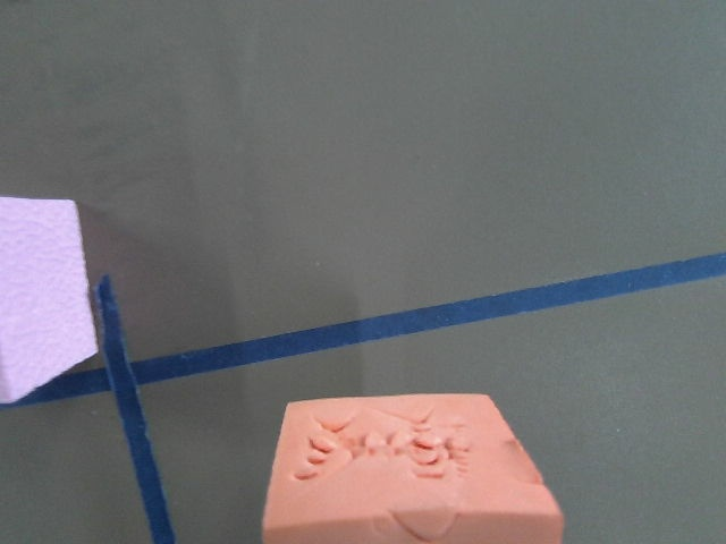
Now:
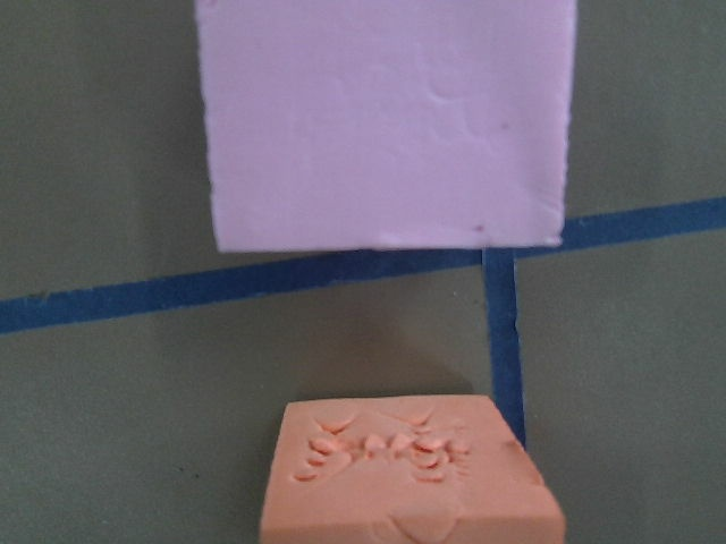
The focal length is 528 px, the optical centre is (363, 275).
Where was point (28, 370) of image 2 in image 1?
out of view
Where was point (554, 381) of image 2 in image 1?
[179, 476]
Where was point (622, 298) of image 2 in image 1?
[222, 411]
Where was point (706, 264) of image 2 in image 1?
[285, 383]
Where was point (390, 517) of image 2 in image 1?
moved
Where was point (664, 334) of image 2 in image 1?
[262, 437]
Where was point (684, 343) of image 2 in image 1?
hidden
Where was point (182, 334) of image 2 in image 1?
out of view
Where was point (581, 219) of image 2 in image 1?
[179, 354]
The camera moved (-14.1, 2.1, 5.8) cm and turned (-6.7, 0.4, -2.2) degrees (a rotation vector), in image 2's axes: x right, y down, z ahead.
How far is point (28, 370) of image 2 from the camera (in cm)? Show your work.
In image 1: out of view, so can't triangulate
Estimated depth: about 15.4 cm
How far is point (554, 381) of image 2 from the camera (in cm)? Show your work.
In image 1: (179, 476)
Lens distortion: small
Corrected for the turn = (179, 476) rotated by (6.7, -0.4, 2.2) degrees = (175, 402)
Disparity in x = 175 - 554 = -379 px
Pixels from centre = 175 - 363 = -188 px
Depth = (focal length * move right - pixels from centre * move ahead) / disparity = (528 * (-14.1) - (-188) * 5.8) / (-379) = (-7444.8 - (-1090.4)) / (-379) = -6354.4 / (-379) = 16.8 cm
